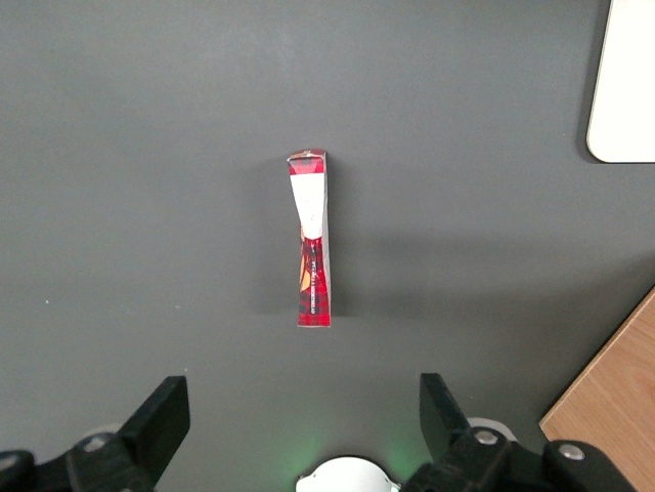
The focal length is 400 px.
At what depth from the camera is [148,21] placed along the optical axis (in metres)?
0.496

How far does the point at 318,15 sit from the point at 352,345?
46.0cm

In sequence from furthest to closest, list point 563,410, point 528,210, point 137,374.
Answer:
point 137,374
point 563,410
point 528,210

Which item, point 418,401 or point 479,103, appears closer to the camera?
point 479,103

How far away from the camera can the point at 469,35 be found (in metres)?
0.483

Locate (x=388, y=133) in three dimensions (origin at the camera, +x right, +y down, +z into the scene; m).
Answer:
(0.076, -0.155, 0.523)

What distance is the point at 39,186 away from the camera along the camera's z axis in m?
0.567

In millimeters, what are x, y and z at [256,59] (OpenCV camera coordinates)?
(-94, -243, 503)

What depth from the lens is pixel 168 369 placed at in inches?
25.64

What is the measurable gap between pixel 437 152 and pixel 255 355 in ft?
1.348

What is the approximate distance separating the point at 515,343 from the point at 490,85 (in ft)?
1.234

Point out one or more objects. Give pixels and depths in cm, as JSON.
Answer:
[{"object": "cream-white tray", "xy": [624, 81], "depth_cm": 48.8}, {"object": "red cookie box", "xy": [312, 238], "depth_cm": 46.7}]

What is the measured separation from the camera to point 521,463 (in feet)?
0.325

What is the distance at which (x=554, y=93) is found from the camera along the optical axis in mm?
498

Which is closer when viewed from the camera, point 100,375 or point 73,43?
point 73,43

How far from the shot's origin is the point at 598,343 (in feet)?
1.968

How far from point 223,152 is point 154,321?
29.2cm

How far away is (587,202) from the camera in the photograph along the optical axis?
21.14 inches
